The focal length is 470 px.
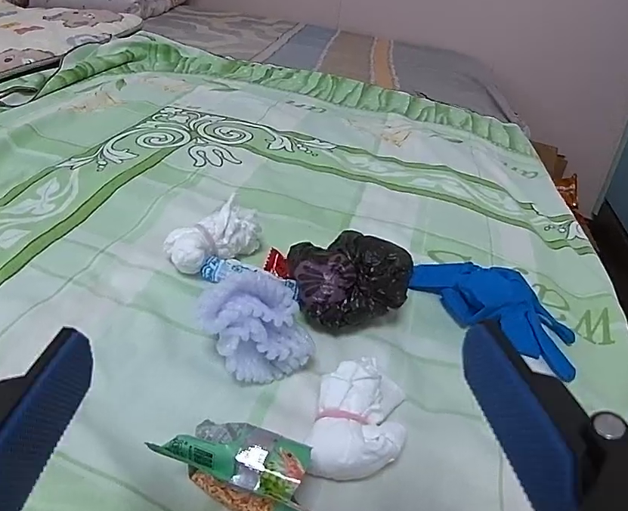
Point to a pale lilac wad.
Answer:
(252, 323)

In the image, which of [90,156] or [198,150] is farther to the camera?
[198,150]

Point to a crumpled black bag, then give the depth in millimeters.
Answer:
(351,278), 315 millimeters

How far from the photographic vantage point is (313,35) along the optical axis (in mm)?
1366

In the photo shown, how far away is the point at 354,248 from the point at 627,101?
171.9 centimetres

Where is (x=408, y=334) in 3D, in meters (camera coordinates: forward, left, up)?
(0.340, -0.071, -0.060)

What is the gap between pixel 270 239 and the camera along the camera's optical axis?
0.413 m

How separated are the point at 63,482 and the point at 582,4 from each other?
1853 millimetres

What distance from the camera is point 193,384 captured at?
0.270 meters

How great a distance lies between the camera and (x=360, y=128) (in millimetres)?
698

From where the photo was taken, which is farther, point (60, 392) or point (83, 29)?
point (83, 29)

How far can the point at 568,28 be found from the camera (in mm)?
1358

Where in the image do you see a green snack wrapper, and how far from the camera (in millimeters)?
(245, 468), 180 millimeters

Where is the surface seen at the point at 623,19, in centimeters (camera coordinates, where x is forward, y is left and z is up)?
(126.7, -117.1, 81.4)

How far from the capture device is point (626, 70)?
136.7cm

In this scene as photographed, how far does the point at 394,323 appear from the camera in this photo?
34.8 centimetres

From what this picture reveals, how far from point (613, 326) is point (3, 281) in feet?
1.797

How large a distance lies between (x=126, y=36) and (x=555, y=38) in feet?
4.719

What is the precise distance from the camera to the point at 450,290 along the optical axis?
36.8cm

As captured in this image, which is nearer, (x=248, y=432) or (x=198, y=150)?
(x=248, y=432)
